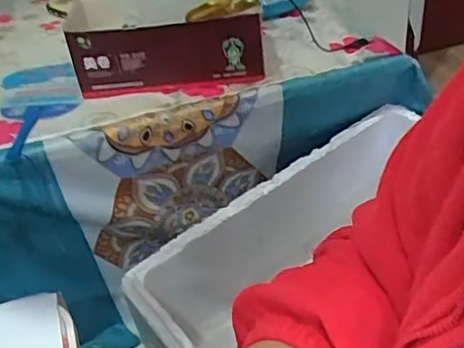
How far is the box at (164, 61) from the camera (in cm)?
76.8
